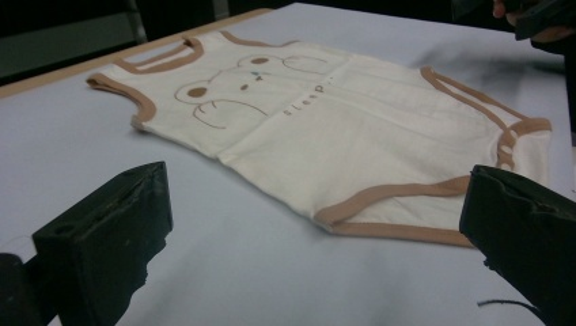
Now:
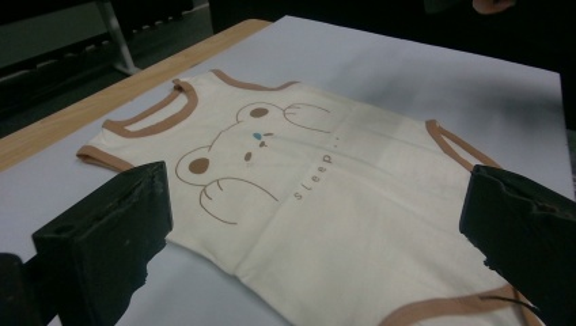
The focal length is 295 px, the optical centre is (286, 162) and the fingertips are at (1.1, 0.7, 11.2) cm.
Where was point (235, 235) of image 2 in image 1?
[222, 135]
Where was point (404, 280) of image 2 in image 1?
[383, 169]
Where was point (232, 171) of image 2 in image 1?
[228, 96]
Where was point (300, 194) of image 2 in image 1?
[290, 111]
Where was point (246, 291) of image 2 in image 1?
[225, 168]
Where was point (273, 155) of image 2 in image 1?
[268, 86]
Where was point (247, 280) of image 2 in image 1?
[227, 161]
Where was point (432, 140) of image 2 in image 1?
[426, 81]
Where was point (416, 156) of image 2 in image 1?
[408, 90]
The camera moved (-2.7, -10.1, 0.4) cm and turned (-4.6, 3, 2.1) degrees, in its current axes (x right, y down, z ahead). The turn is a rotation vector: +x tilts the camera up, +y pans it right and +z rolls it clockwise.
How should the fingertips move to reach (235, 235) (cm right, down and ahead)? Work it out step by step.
Match in image 1: (222, 135)
Lens distortion: small
With the camera's turn undone = (222, 135) rotated by (4.6, -3, -2.1) degrees = (203, 113)
Parallax in y = 113 − 235 = -122 px
Pixels from centre = 113 − 162 = -49 px
Depth = (focal length × move down − pixels from centre × move ahead) ÷ parallax = (295 × (-10.1) − (-49) × 0.4) ÷ (-122) = (-2979.5 − (-19.6)) ÷ (-122) = -2959.9 ÷ (-122) = 24.3 cm
Right of the camera = (x − centre x) × depth ÷ focal length = (235 − 286) × 24.3 ÷ 295 = -4.2 cm
Down from the camera = (y − centre y) × depth ÷ focal length = (235 − 162) × 24.3 ÷ 295 = 6.0 cm
From the fingertips = (right, down, depth) − fingertips = (-4.2, 6.0, 24.3) − (1.1, 0.7, 11.2) = (-5.3, 5.3, 13.1) cm
If I closed now, would that point be between the fingertips? no
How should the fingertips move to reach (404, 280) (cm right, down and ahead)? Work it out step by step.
Match in image 1: (383, 169)
Lens distortion: small
With the camera's turn undone = (383, 169) rotated by (4.6, -3, -2.1) degrees = (366, 142)
Parallax in y = 142 − 280 = -138 px
Pixels from centre = 142 − 162 = -20 px
Depth = (focal length × move down − pixels from centre × move ahead) ÷ parallax = (295 × (-10.1) − (-20) × 0.4) ÷ (-138) = (-2979.5 − (-8)) ÷ (-138) = -2971.5 ÷ (-138) = 21.5 cm
Right of the camera = (x − centre x) × depth ÷ focal length = (404 − 286) × 21.5 ÷ 295 = 8.6 cm
Down from the camera = (y − centre y) × depth ÷ focal length = (280 − 162) × 21.5 ÷ 295 = 8.6 cm
From the fingertips = (right, down, depth) − fingertips = (8.6, 8.6, 21.5) − (1.1, 0.7, 11.2) = (7.5, 7.9, 10.3) cm
If I closed now, would that point be between the fingertips? no
